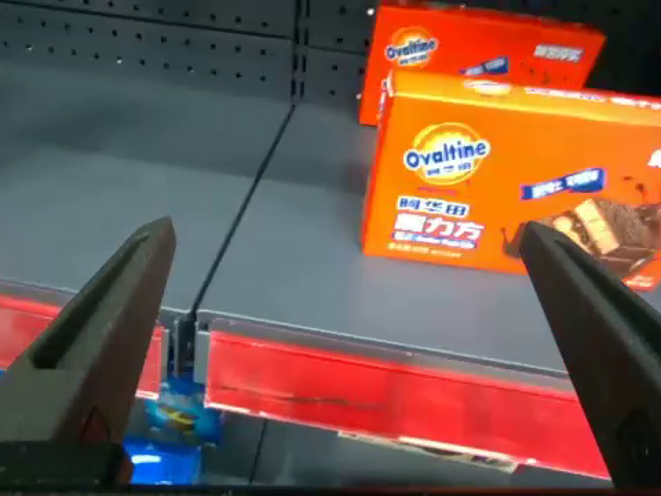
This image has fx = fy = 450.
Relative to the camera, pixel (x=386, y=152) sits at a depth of 23.3cm.
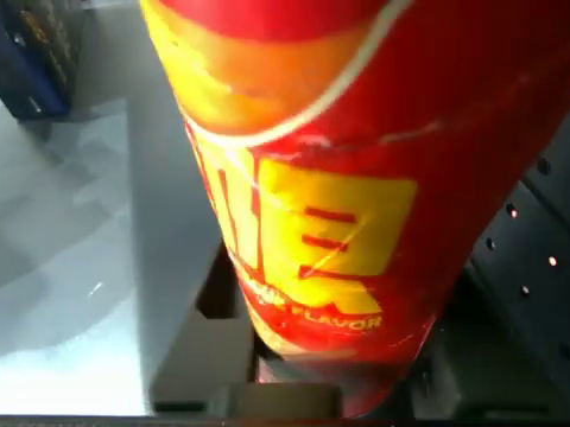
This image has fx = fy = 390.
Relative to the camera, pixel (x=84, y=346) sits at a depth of 18.0cm.
